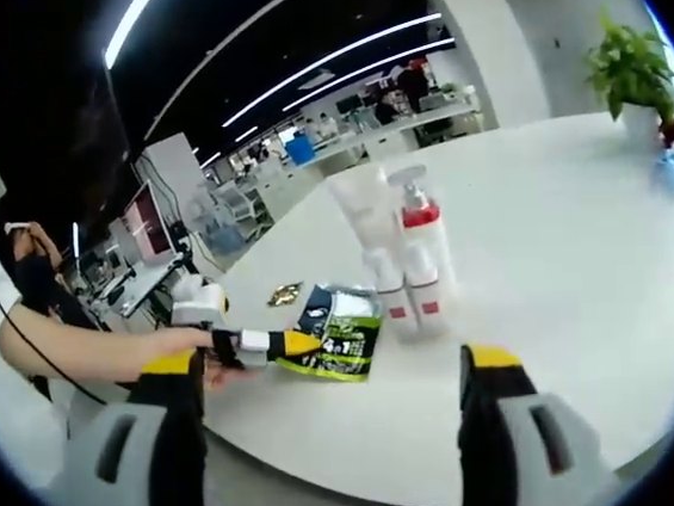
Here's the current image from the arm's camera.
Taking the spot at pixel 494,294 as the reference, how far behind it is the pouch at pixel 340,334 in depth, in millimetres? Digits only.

58

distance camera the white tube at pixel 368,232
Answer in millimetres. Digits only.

260

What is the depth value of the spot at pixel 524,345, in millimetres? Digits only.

180

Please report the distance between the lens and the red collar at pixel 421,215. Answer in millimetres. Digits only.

223

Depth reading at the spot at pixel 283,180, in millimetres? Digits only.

2878

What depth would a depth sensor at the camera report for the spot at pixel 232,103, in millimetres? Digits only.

4032

